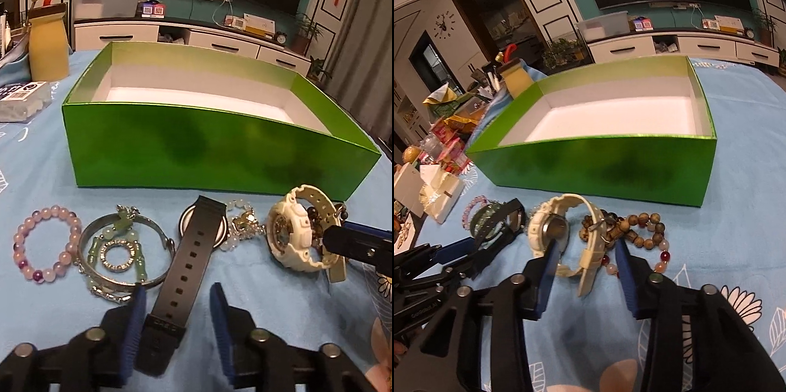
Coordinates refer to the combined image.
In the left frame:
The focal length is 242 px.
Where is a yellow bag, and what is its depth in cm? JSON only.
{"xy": [49, 45], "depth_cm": 25.3}
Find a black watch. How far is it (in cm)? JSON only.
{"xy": [189, 254], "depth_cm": 12.6}
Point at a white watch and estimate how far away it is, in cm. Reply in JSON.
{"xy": [297, 230], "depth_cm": 13.9}
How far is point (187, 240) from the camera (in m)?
0.129
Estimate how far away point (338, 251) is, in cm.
13.1
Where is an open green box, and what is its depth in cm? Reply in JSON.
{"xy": [216, 152], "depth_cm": 16.3}
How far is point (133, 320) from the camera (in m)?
0.087
